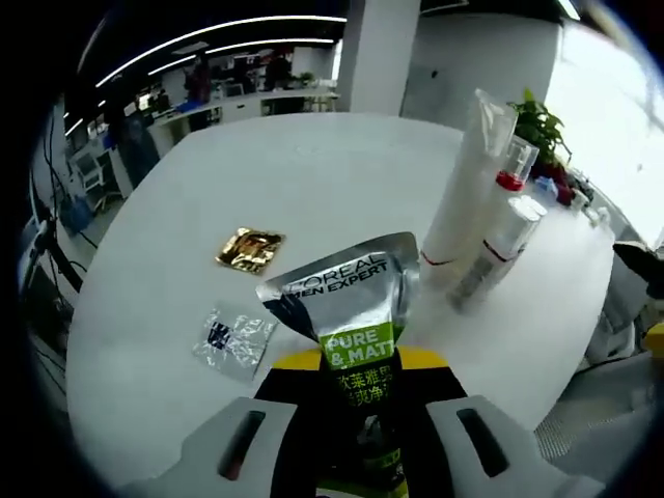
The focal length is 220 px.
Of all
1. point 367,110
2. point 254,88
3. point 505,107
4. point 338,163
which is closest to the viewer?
point 505,107

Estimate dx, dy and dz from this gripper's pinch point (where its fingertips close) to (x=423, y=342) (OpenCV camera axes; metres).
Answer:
(0.065, 0.027, 0.054)

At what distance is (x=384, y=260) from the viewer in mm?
126

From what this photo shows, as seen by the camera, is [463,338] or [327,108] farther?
[327,108]

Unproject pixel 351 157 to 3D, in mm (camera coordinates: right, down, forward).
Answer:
(-6, -218, 452)

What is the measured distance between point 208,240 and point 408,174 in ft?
1.24

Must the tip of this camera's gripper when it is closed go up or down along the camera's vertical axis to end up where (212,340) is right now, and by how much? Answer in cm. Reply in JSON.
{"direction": "down", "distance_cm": 2.4}

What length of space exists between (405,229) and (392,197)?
0.08m

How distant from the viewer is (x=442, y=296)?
21.6 cm

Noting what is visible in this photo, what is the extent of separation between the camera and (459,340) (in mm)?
181

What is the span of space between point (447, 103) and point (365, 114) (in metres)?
2.11

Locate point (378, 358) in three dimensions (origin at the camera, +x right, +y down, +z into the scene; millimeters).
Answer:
(12, 50, 99)

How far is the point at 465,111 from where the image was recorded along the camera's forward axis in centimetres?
199.6

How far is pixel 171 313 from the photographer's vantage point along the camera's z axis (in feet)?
0.52

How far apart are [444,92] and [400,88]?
58.5cm

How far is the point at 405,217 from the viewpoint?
1.011ft

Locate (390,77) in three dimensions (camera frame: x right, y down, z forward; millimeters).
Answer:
(442, -2152, 1979)

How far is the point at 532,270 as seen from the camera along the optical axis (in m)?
0.27

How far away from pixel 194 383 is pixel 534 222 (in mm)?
298

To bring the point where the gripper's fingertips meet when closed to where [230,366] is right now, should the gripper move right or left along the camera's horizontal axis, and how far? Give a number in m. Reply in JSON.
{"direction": "left", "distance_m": 0.097}

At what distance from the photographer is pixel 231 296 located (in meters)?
0.19

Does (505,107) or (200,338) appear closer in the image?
(505,107)

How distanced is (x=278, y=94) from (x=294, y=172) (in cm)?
220.9

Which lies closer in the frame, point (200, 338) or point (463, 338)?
point (200, 338)

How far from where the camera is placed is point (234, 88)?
2.49 metres

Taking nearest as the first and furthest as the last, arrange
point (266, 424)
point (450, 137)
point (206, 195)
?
point (266, 424), point (206, 195), point (450, 137)

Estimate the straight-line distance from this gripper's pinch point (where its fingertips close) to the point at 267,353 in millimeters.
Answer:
81
